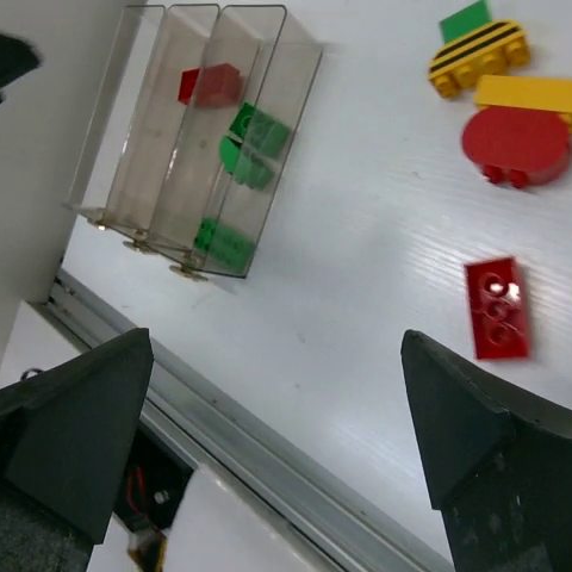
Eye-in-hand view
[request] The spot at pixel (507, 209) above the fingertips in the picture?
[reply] Yes.
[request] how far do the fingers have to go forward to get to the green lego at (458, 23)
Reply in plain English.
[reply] Along where the gripper points, the separation between its tips and the green lego at (458, 23) is 0.258 m.
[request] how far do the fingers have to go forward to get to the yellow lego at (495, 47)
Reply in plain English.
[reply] Along where the gripper points, the separation between its tips and the yellow lego at (495, 47) is 0.228 m.
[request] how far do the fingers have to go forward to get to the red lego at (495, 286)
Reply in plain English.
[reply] Along where the gripper points, the separation between its tips and the red lego at (495, 286) is 0.107 m.
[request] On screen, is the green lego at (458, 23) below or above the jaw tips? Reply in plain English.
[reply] The green lego at (458, 23) appears above the jaw tips in the photo.
